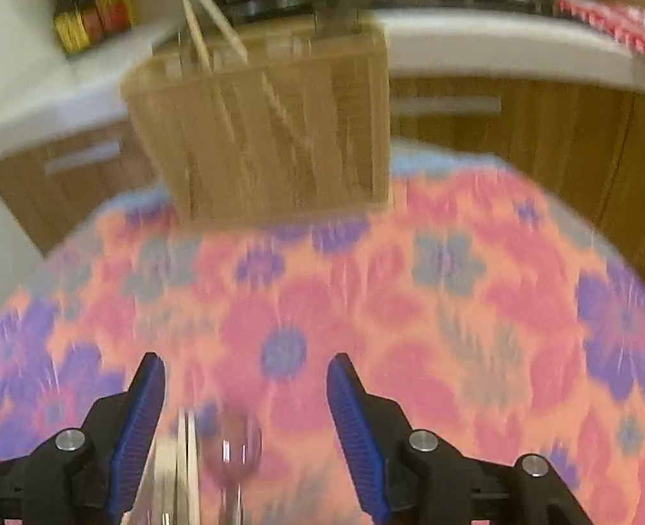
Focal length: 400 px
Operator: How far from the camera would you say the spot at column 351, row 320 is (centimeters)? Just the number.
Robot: 25.7
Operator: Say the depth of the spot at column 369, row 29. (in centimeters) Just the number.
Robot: 25.7
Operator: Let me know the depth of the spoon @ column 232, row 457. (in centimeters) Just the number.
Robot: 20.0
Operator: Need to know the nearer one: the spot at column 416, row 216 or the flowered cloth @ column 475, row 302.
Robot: flowered cloth @ column 475, row 302
